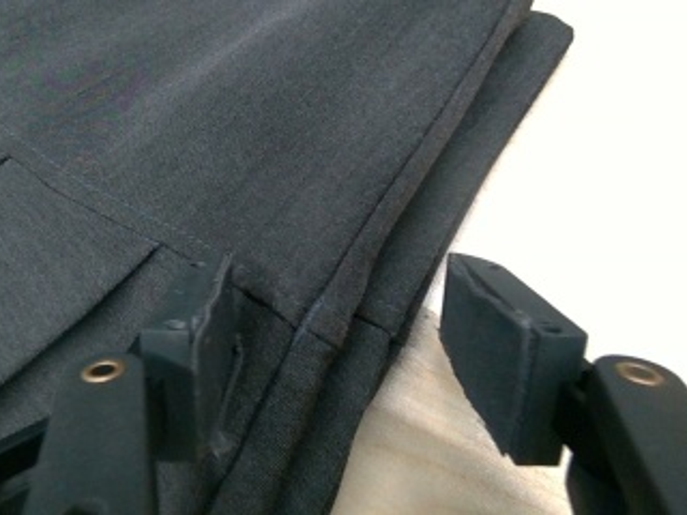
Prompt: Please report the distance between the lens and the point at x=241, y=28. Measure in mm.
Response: Approx. 174 mm

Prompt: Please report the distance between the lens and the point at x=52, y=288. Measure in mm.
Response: Approx. 101 mm

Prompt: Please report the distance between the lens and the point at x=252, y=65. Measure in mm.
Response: Approx. 131 mm

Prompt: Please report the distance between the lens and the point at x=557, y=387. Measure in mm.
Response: Approx. 69 mm

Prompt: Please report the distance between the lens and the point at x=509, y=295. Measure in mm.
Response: Approx. 77 mm

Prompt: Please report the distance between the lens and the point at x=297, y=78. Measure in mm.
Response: Approx. 128 mm

